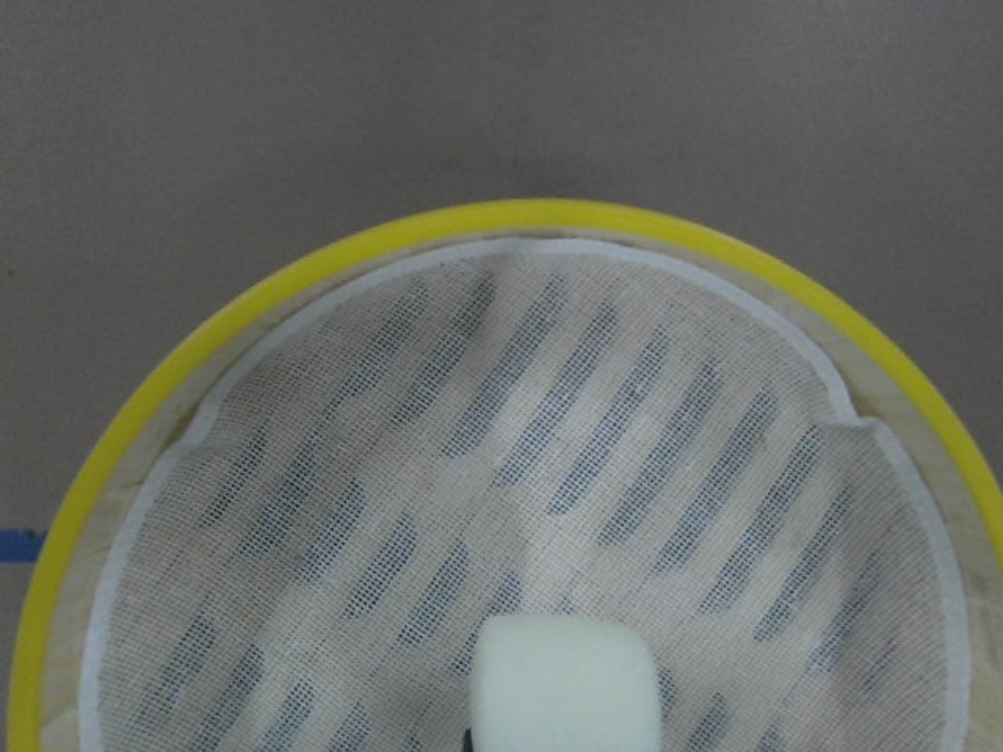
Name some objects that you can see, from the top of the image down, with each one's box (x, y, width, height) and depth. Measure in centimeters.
- white mesh cloth: [80, 238, 889, 514]; 19.0 cm
- blue tape: [0, 530, 45, 32]; 21.0 cm

